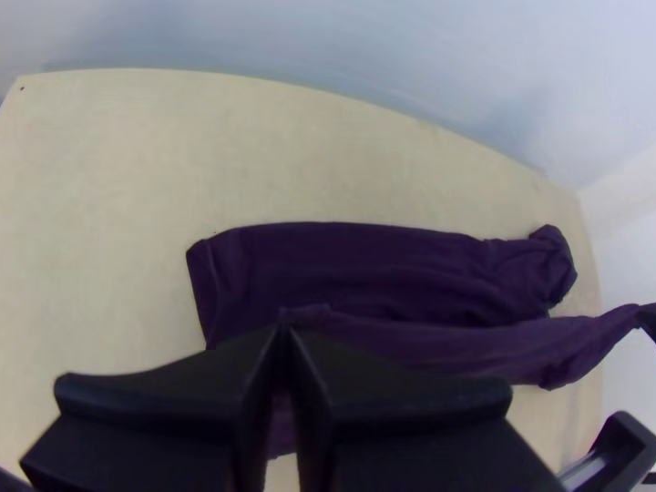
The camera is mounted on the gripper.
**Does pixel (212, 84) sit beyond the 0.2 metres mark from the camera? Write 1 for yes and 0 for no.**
1

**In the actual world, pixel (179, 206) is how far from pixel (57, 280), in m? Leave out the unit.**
0.132

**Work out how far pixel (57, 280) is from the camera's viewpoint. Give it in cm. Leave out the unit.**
19.2

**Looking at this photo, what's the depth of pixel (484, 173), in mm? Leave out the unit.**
462

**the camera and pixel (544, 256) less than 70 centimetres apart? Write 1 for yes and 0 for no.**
1

